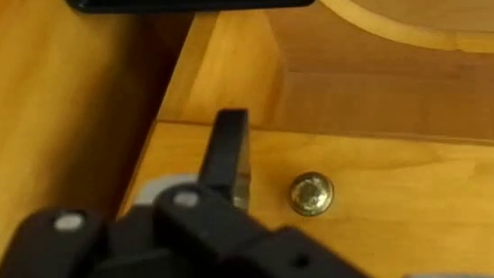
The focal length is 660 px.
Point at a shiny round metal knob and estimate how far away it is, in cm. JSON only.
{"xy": [313, 188], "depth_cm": 30.6}
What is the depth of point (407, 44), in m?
0.50
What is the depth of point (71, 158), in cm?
44.8
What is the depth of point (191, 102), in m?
0.40
